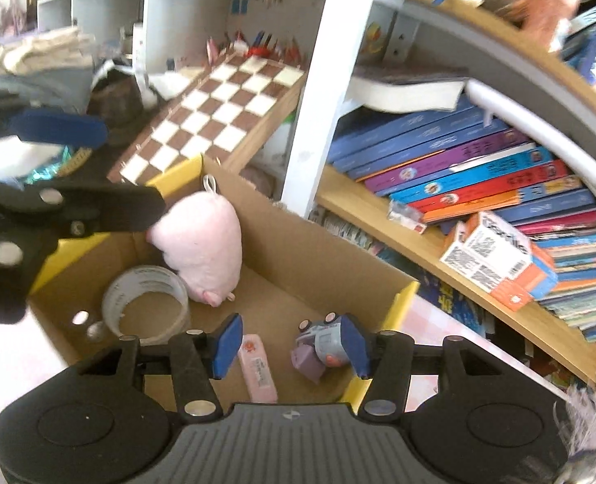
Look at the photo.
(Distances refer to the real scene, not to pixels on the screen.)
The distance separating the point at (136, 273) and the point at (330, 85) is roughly 0.27 meters.
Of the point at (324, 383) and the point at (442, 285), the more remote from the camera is the point at (442, 285).
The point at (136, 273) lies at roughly 0.27 meters from the camera.
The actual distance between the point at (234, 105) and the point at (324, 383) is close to 0.35 meters.
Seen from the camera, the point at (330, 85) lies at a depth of 0.29 meters.
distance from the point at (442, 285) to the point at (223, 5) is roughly 0.75 meters
